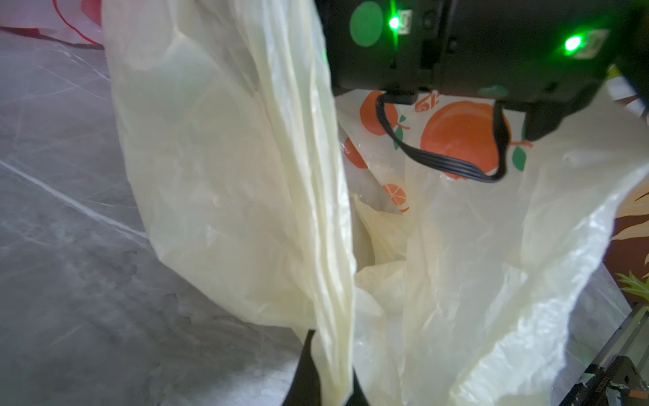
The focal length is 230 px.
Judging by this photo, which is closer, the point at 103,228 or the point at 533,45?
the point at 533,45

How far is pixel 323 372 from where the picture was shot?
68 millimetres

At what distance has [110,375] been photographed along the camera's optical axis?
0.138 m

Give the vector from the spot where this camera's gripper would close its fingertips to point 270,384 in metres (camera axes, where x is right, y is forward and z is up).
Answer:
(-0.039, 0.072, -0.076)

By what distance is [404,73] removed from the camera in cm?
10.0

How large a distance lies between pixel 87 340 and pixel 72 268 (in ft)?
0.146

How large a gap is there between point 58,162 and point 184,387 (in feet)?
0.578

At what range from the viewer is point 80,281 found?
0.485 ft

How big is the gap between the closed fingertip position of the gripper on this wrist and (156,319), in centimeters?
13.2

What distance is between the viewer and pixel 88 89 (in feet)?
0.636

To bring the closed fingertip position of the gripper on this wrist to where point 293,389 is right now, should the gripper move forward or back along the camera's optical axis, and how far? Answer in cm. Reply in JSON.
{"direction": "back", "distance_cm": 3.5}

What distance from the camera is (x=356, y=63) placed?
0.107m

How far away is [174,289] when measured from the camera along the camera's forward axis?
0.545 feet

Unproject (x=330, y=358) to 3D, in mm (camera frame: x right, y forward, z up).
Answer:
(2, 68, -44)

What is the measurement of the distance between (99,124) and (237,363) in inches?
8.27

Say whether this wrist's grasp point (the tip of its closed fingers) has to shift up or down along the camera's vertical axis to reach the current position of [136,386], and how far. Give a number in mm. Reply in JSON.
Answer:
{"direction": "down", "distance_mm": 57}

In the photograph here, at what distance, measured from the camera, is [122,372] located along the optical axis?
0.460 ft

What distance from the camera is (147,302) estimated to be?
0.157m

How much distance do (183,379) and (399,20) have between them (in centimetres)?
22.4

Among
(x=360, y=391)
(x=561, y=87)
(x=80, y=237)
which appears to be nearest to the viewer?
(x=360, y=391)

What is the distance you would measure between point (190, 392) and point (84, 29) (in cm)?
27.4

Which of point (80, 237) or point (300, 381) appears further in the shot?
point (80, 237)

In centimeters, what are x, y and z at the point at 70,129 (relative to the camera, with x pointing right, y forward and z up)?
(-19.8, 17.8, 5.2)

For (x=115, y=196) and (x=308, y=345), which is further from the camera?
(x=115, y=196)

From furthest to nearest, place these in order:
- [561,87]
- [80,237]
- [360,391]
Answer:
1. [80,237]
2. [561,87]
3. [360,391]

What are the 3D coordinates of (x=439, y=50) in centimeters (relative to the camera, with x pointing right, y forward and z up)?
(4.6, 9.0, 5.5)

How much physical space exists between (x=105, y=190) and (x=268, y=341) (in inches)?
6.48
